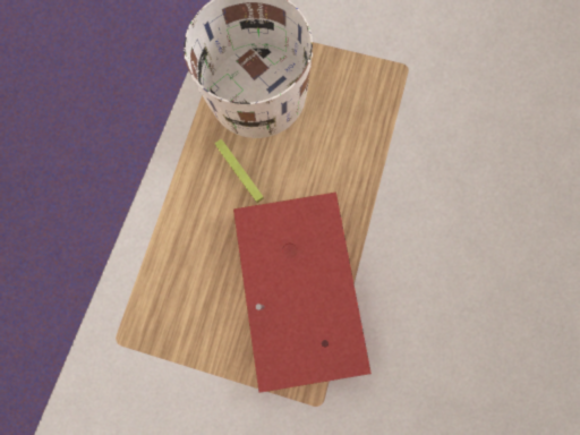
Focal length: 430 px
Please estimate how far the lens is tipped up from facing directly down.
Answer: 12 deg
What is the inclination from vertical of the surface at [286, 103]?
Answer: 2 deg
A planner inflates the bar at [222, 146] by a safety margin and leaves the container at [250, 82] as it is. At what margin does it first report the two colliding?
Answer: 1.4 cm
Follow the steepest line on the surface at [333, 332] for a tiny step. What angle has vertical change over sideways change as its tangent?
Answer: 0 deg
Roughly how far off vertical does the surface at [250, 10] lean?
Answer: 2 deg
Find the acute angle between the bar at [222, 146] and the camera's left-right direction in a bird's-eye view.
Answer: 55 deg
